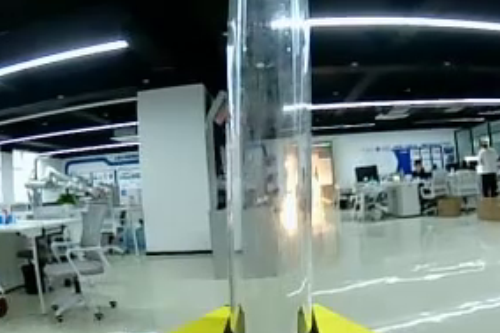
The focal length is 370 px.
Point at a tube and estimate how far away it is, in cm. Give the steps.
Pixel: (266, 37)
Edge pixels: (233, 241), (310, 241)
Size in the image = 310 - 233 = 77 px
Actual size ~ 2.1 cm
Depth = focal length * actual size / size in the image = 370 * 2.1 / 77 = 10.1 cm
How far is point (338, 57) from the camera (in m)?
4.592
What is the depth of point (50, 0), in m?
2.437
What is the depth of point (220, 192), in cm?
527.4
